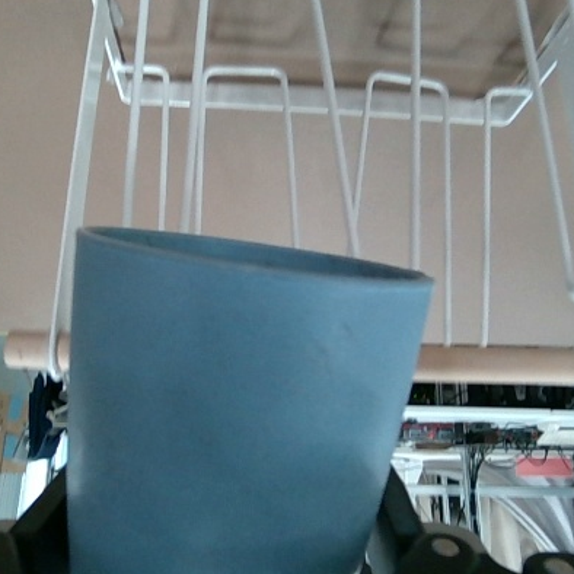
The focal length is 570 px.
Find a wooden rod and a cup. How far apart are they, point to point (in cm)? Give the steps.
Wooden rod: at (520, 364), depth ~ 20.9 cm
Cup: at (246, 427), depth ~ 9.8 cm
Difference in the image plane ~ 9.9 cm
Depth difference = 20.9 - 9.8 = 11.1 cm
Straight-line distance = sqrt(difference in the image plane**2 + depth difference**2) = sqrt(9.9**2 + 11.1**2) = 14.9 cm
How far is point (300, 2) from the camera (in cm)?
26.6
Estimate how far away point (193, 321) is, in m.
0.093
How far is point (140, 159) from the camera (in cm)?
40.2
